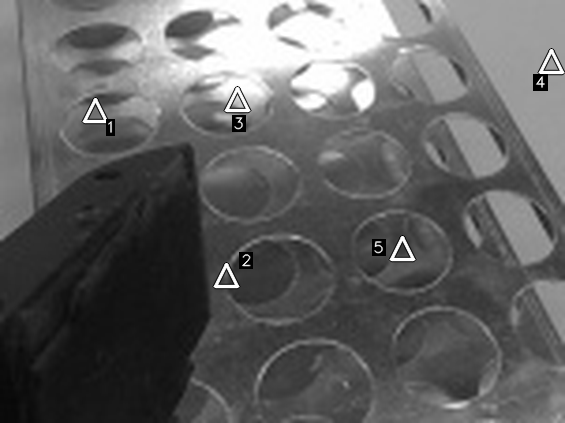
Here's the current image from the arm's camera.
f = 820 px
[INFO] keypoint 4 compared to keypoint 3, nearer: keypoint 3
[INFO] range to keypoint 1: 7.1 in
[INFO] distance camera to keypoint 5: 6.2 in
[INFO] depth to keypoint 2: 6.1 in
